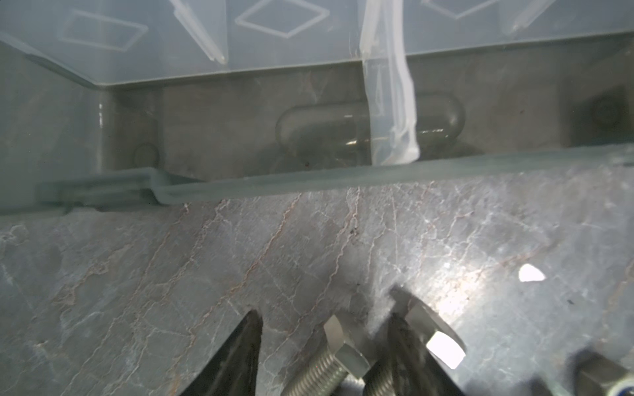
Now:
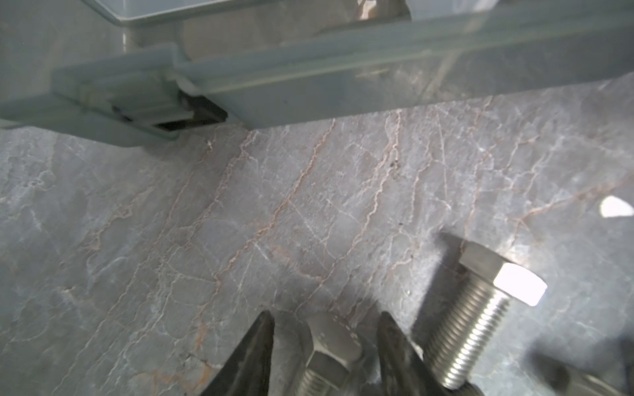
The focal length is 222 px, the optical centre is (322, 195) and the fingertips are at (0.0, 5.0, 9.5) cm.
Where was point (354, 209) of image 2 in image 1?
[318, 270]
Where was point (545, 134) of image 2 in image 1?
[478, 210]
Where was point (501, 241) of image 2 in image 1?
[441, 300]
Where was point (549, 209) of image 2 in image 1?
[479, 274]
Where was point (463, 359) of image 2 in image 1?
out of view
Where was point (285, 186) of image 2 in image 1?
[256, 248]
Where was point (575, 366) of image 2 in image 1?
out of view
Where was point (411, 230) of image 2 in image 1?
[367, 290]
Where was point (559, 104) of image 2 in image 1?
[489, 185]
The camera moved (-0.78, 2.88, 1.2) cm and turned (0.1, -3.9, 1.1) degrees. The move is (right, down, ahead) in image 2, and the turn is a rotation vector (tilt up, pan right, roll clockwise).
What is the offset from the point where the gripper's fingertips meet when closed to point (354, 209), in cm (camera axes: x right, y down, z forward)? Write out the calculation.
Match in image 1: (318, 270)
Lens distortion: small
Without the rotation = (318, 270) rotated by (-0.1, 3.9, -1.1) degrees = (335, 270)
Parallax in y = 270 - 209 = 61 px
Pixels from centre = 270 - 195 = 75 px
Depth = (focal length · move down - pixels from centre · move ahead) / parallax = (222 · 2.88 - 75 · 1.2) / 61 = (639.36 - 90) / 61 = 549.36 / 61 = 9.0 cm
Right of the camera = (x - centre x) · depth / focal length = (354 - 322) · 9.0 / 222 = 1.3 cm
Down from the camera = (y - centre y) · depth / focal length = (209 - 195) · 9.0 / 222 = 0.6 cm
Offset = (right, down, depth) - fingertips = (1.3, 0.6, 9.0) - (0.0, 5.0, 9.5) = (1.3, -4.4, -0.5) cm
Between the fingers? no
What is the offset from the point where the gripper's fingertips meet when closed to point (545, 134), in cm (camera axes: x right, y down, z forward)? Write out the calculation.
Match in image 1: (478, 210)
Lens distortion: small
Without the rotation = (478, 210) rotated by (-0.1, 3.9, -1.1) degrees = (502, 208)
Parallax in y = 208 - 134 = 74 px
Pixels from centre = 208 - 195 = 13 px
Depth = (focal length · move down - pixels from centre · move ahead) / parallax = (222 · 2.88 - 13 · 1.2) / 74 = (639.36 - 15.6) / 74 = 623.76 / 74 = 8.4 cm
Right of the camera = (x - centre x) · depth / focal length = (545 - 322) · 8.4 / 222 = 8.4 cm
Down from the camera = (y - centre y) · depth / focal length = (134 - 195) · 8.4 / 222 = -2.3 cm
Offset = (right, down, depth) - fingertips = (8.4, -2.3, 8.4) - (0.0, 5.0, 9.5) = (8.4, -7.3, -1.1) cm
Between the fingers? no
